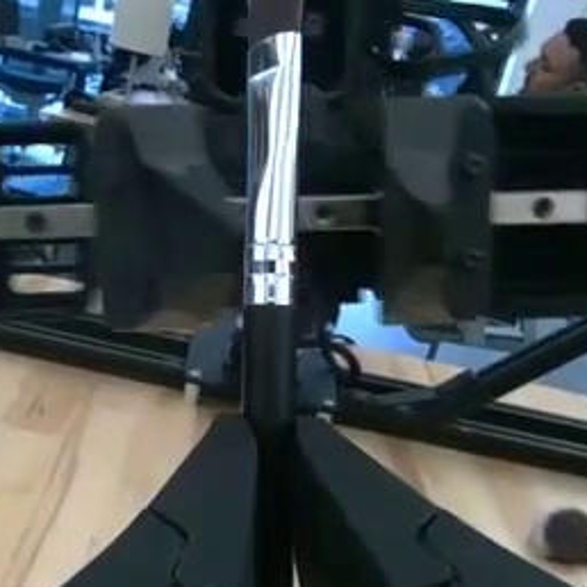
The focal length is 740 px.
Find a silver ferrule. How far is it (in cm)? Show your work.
Position in the image: (276, 55)
Opposite edges: (266, 304), (276, 36)
Apparent size = √((276 − 266)² + (304 − 36)²) = 268 px
Actual size ≈ 3.6 cm
Depth = focal length × actual size ÷ apparent size = 740 × 3.6 ÷ 268 = 9.9 cm
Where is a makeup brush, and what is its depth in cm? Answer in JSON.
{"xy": [569, 538], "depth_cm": 49.2}
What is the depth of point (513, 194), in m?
0.205
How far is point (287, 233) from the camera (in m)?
0.099
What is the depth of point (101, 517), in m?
0.432
